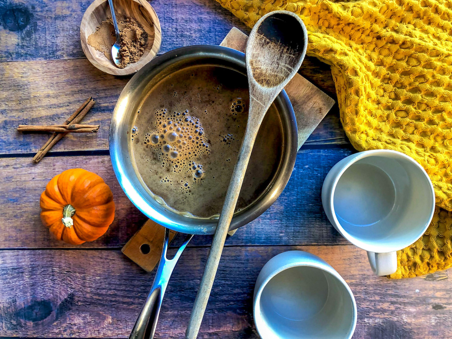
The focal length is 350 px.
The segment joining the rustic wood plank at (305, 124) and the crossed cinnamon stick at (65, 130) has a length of 236 millimeters.
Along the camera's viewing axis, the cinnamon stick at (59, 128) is 350 millimeters out.
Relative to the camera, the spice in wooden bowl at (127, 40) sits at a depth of 345 millimeters.
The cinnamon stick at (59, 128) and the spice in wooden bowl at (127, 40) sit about 110 millimeters from each other.
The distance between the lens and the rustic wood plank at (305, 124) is 344 millimeters.
